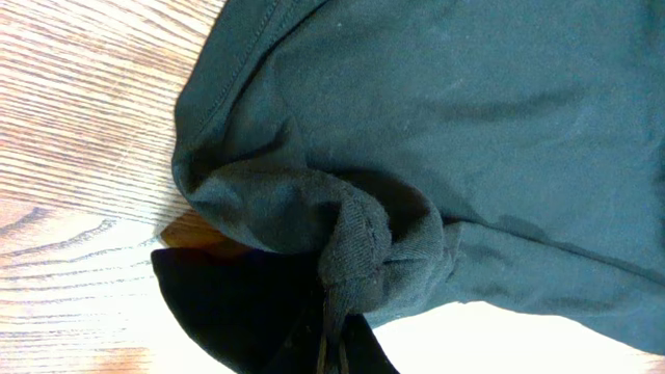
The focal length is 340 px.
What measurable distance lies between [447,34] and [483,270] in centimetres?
16.6

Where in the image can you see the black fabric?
(363, 249)

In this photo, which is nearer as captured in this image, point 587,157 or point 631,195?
point 587,157

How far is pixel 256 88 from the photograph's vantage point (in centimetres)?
17.0

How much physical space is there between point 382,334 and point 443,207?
4.36 inches

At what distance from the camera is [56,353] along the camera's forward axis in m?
0.20

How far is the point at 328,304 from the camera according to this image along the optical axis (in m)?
0.08

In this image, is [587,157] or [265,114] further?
[587,157]

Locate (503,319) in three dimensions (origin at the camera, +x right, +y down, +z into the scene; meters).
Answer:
(0.146, 0.114, 0.289)

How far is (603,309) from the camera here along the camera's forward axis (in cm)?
29.3

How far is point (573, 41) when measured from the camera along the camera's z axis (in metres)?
0.20

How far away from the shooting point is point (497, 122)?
0.21 meters

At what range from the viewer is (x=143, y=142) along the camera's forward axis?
0.560 feet

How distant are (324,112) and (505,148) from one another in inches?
4.86

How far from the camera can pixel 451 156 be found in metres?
0.21

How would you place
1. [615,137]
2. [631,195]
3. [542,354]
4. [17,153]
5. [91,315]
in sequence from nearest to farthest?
[17,153] < [91,315] < [615,137] < [631,195] < [542,354]

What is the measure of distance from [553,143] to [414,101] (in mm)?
111

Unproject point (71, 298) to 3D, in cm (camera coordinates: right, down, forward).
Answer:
(-14.9, 6.3, 18.9)
